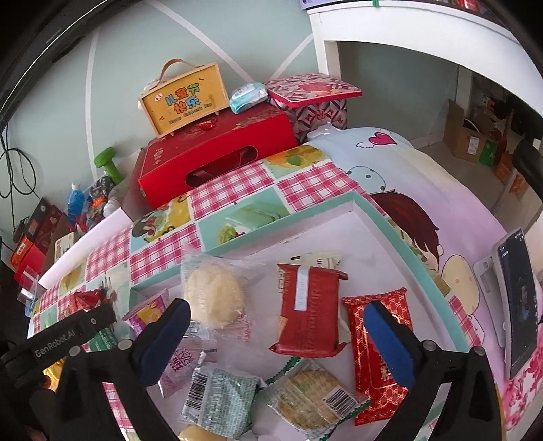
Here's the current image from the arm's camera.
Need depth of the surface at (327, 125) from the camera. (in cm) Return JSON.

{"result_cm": 44.5}

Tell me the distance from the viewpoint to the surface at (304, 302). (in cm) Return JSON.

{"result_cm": 14.0}

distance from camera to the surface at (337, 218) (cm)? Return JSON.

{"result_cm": 22.4}

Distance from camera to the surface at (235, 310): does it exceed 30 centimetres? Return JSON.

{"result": false}

